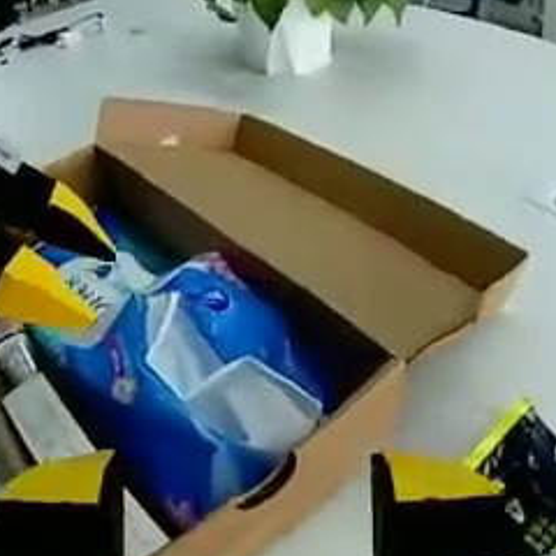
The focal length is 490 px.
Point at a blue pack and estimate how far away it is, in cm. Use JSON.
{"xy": [191, 378], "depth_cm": 20.6}
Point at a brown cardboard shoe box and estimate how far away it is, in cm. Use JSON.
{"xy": [376, 274], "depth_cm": 28.7}
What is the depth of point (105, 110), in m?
0.373
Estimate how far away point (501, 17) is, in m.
3.399
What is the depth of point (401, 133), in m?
0.525
